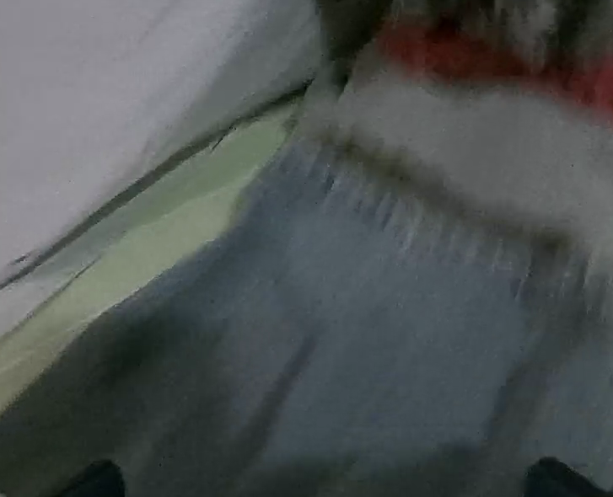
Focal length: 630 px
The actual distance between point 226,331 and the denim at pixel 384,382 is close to 2.8 inches.
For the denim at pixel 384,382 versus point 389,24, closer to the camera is the denim at pixel 384,382.
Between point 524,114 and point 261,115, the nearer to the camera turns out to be point 524,114.
